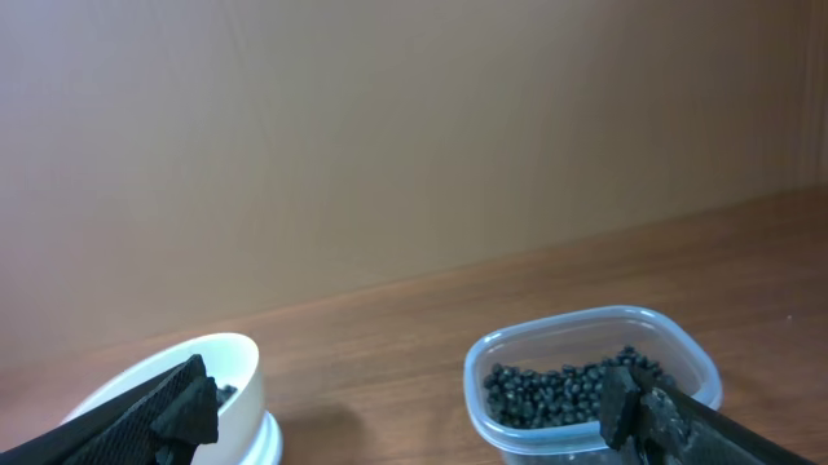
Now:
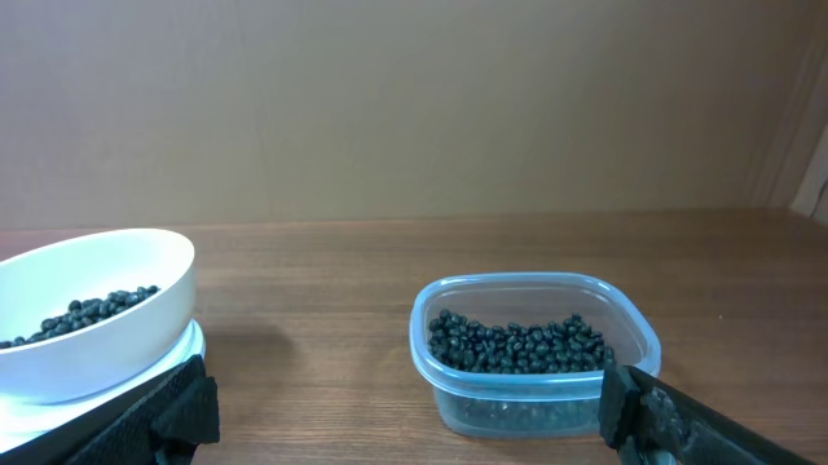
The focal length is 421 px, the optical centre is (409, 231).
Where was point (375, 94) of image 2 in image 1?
[394, 164]
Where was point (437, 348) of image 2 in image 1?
[496, 405]
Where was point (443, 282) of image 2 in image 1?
[486, 339]
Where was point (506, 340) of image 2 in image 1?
[563, 384]
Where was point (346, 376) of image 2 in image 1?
[415, 445]
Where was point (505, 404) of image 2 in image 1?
[572, 455]
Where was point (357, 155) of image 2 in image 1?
[388, 221]
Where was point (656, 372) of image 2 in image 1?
[719, 396]
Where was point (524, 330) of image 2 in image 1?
[579, 370]
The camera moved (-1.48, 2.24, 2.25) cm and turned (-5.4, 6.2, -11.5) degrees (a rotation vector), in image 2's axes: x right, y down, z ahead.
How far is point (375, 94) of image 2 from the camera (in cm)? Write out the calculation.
Same point in image 1: (394, 164)
Lens distortion: small
With the camera's turn undone = (394, 164) rotated by (5.4, -6.2, 11.5) degrees = (366, 116)
Parallax in y = 116 - 94 = 22 px
Pixels from centre = 116 - 231 = -115 px
Depth = (focal length * move down - pixels from centre * move ahead) / parallax = (421 * 2.24 - (-115) * 2.25) / 22 = (943.04 - (-258.75)) / 22 = 1201.79 / 22 = 54.6 cm
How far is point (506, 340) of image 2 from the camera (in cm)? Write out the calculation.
Same point in image 1: (563, 384)
Lens distortion: small
With the camera's turn undone = (563, 384) rotated by (5.4, -6.2, 11.5) degrees = (482, 358)
Parallax in x = 482 - 506 = -24 px
Pixels from centre = 482 - 409 = 73 px
Depth = (focal length * move right - pixels from centre * move ahead) / parallax = (421 * (-1.48) - 73 * 2.25) / (-24) = (-623.08 - 164.25) / (-24) = -787.33 / (-24) = 32.8 cm
